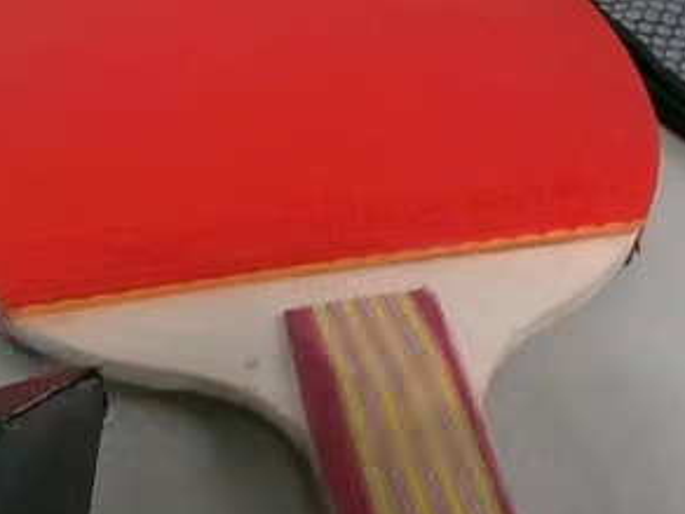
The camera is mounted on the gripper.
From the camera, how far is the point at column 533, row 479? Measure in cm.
About 14.1 cm.
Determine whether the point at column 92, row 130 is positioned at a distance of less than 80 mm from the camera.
No.
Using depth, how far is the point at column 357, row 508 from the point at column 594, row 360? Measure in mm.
My estimate is 61 mm.
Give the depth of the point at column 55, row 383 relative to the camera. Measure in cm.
Close to 9.4 cm.
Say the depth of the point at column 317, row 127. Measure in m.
About 0.167 m.
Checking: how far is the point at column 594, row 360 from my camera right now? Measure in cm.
Looks like 15.7 cm.
